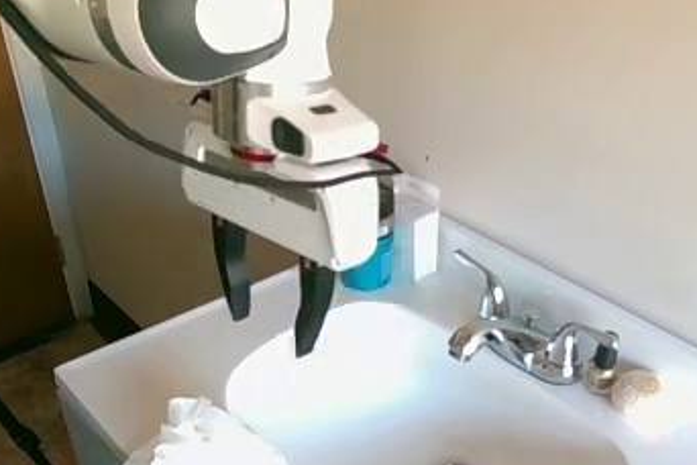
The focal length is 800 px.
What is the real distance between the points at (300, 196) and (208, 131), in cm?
11.0
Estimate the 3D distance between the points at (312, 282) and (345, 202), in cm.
8.3
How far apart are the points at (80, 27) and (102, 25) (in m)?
0.025
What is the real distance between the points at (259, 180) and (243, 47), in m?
0.139
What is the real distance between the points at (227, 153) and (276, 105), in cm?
9.7
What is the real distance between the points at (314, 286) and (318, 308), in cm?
2.5
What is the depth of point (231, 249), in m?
0.675
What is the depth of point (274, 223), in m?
0.613
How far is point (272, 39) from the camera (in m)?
0.506
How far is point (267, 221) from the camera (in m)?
0.617
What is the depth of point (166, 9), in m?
0.453
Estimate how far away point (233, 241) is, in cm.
67.0
